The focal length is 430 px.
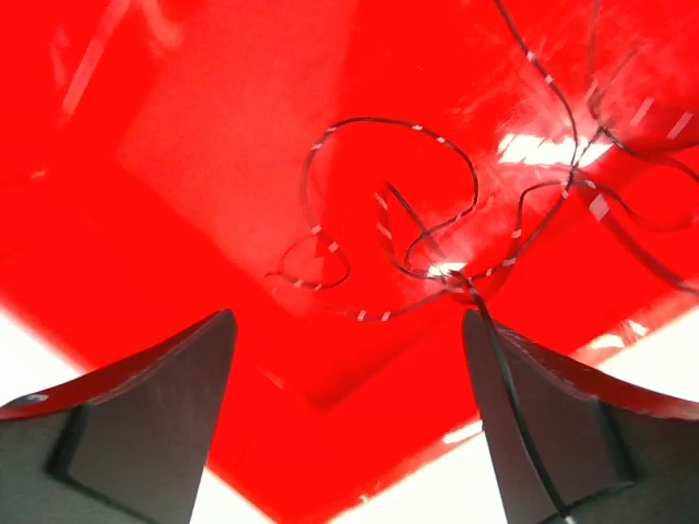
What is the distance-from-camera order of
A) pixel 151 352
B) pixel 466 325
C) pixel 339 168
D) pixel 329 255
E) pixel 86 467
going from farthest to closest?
pixel 329 255, pixel 339 168, pixel 466 325, pixel 151 352, pixel 86 467

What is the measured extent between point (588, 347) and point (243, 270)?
19.7 centimetres

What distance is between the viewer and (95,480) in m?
0.070

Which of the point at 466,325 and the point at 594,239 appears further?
the point at 594,239

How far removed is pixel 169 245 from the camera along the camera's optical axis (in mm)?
278

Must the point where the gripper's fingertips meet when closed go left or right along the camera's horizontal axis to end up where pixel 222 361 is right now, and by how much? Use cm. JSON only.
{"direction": "left", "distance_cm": 3.9}

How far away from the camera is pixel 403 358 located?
273mm

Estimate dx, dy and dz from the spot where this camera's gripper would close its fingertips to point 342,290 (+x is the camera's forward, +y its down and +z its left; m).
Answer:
(0.116, -0.003, 0.004)

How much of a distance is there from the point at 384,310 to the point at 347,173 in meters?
0.086

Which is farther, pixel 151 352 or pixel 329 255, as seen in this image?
pixel 329 255

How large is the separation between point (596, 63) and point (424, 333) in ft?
0.540

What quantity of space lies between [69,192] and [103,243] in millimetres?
39

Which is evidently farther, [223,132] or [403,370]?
[403,370]

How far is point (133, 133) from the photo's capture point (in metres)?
0.250

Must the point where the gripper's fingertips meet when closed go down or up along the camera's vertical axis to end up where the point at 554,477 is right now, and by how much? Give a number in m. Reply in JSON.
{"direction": "down", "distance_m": 0.024}

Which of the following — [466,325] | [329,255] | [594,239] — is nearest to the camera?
[466,325]

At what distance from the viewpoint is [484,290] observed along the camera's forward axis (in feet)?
0.800

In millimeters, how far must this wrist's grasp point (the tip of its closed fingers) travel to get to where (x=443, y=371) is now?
106

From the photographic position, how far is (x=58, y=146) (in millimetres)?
259

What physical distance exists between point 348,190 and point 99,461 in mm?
188

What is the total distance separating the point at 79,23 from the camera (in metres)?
0.213

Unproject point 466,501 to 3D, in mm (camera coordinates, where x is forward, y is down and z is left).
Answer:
(321, 176, -87)

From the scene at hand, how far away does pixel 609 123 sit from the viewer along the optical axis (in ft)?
0.648

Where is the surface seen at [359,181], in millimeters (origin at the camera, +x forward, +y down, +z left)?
(235, -48, -5)

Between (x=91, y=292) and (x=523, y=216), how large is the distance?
0.815ft

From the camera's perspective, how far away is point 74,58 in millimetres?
227

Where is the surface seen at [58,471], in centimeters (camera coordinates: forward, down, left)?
(6.1, 2.9, 4.2)
